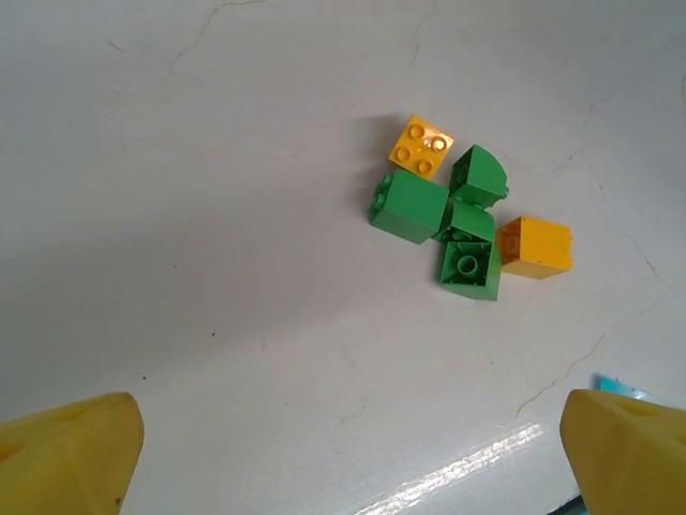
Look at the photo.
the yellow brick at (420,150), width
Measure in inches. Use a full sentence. In reality, the yellow brick at (420,150) is 1.2 inches wide.
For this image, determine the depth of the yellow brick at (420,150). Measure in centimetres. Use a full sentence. The distance between the lens and the yellow brick at (420,150) is 27.5 centimetres.
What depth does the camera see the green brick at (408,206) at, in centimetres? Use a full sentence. Measured from the camera, the green brick at (408,206) is 26.8 centimetres away.
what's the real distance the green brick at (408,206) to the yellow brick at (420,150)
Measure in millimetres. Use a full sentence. In the real scene, the green brick at (408,206) and the yellow brick at (420,150) are separated by 39 millimetres, point to point.
